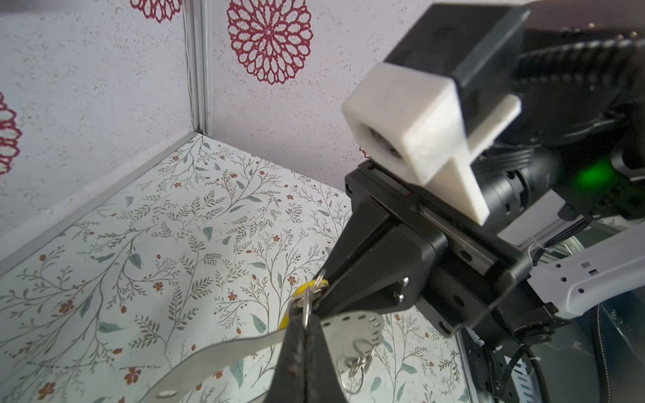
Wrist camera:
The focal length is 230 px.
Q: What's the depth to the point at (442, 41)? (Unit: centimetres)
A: Its depth is about 6.4 centimetres.
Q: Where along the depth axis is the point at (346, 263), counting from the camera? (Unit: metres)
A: Close to 0.128 metres.
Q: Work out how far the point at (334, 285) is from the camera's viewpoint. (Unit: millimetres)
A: Around 123 millimetres.
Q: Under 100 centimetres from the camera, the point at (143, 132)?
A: yes
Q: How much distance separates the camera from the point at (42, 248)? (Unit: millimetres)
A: Somewhere near 353 millimetres.
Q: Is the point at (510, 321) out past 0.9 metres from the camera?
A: no
